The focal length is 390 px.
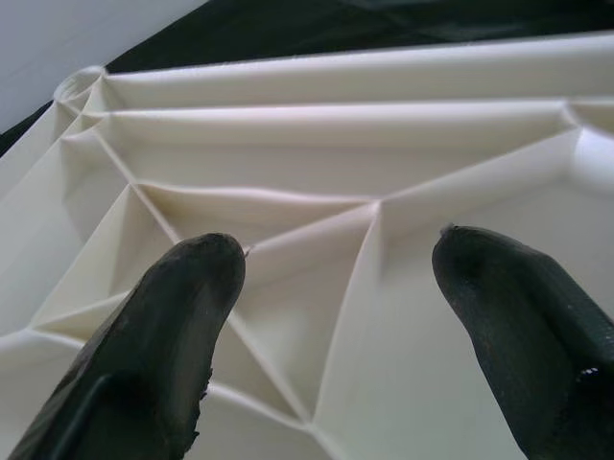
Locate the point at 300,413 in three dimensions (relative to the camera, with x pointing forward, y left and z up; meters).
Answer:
(0.126, 0.003, -0.061)

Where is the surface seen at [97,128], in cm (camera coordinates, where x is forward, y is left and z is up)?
(30.0, 16.6, 7.7)

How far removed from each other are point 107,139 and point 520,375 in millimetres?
311

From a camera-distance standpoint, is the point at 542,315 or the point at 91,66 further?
the point at 91,66

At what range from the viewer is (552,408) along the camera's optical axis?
61mm

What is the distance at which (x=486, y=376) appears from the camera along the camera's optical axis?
8.1 centimetres

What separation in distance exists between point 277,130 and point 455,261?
0.542ft

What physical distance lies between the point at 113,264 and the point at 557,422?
8.55 inches

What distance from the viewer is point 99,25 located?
1.265ft

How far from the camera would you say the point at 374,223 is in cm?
17.2

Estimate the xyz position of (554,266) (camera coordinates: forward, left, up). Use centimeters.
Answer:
(6.9, -4.5, -0.7)

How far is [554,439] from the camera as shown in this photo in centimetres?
6.1

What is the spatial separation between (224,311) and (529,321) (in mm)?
63

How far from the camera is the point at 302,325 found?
156 millimetres

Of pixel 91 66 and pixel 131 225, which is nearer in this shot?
pixel 131 225

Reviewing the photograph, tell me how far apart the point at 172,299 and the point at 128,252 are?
0.561 feet

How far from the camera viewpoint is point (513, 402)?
2.80 inches

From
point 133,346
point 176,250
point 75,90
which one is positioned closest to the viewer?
point 133,346

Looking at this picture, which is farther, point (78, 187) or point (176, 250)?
point (78, 187)

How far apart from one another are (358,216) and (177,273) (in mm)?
114

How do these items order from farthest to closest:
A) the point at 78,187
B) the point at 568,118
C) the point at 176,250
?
the point at 78,187 > the point at 568,118 > the point at 176,250

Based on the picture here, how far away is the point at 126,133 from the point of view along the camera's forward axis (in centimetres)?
28.8

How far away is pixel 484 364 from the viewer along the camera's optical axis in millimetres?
82
